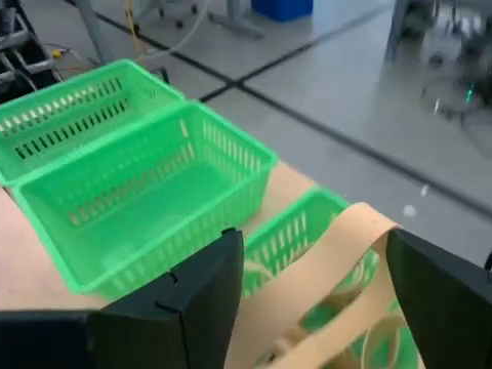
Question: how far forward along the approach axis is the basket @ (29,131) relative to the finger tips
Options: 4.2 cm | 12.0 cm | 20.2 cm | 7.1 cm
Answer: 20.2 cm

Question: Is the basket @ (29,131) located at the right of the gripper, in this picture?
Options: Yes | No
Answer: No

